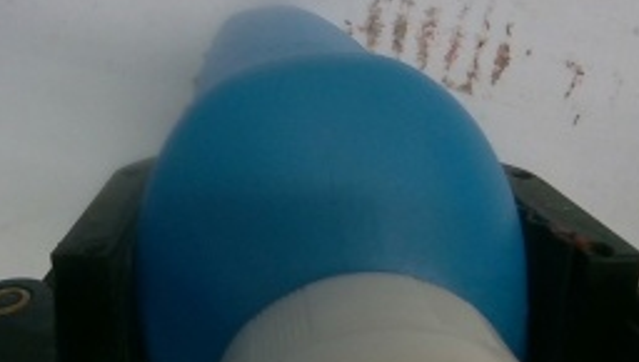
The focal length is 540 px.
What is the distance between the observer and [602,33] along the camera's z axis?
232mm

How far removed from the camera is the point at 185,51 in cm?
21.1

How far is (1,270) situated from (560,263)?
231mm

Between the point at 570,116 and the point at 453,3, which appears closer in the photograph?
the point at 453,3

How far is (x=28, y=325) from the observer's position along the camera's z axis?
62 mm

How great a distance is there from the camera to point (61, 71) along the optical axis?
0.675 ft

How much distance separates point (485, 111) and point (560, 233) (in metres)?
0.16

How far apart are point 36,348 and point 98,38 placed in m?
0.17

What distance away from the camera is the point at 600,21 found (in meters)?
0.23

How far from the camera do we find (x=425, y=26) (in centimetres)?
22.1

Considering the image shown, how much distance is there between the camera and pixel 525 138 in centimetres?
24.4

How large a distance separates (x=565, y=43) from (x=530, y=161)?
0.168 ft

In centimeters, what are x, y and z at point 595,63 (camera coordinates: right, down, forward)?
(11.5, -4.9, 23.6)

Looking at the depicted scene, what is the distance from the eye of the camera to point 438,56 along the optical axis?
22.6 cm

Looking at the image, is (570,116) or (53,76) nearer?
(53,76)

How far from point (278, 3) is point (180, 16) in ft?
0.13

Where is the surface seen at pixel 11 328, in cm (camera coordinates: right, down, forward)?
(-3.6, 1.7, 6.1)

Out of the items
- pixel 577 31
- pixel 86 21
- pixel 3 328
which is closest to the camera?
pixel 3 328

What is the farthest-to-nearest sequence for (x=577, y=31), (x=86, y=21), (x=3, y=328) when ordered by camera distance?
1. (x=577, y=31)
2. (x=86, y=21)
3. (x=3, y=328)

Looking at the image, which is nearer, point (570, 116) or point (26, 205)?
point (26, 205)

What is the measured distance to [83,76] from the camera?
0.682 ft

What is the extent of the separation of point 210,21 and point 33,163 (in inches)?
3.75

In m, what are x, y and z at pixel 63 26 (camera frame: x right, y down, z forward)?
(-0.100, -0.060, 0.201)
